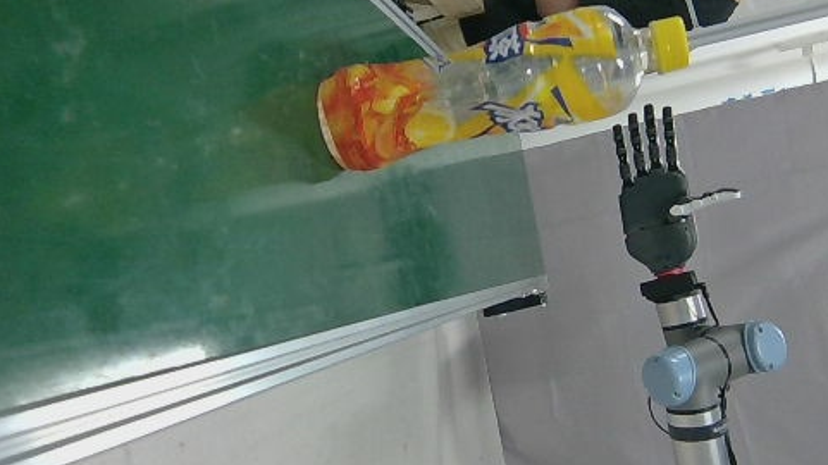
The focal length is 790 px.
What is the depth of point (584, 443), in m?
1.63
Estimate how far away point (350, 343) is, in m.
0.45
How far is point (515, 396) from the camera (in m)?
1.67
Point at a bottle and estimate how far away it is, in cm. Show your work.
Location: (572, 66)
Edge pixels: (493, 38), (516, 132)
Span in the image = sqrt((516 - 493)^2 + (132 - 38)^2) = 97 px
True span ≈ 6.0 cm
Depth = focal length * true span / span in the image = 790 * 6.0 / 97 = 48.9 cm
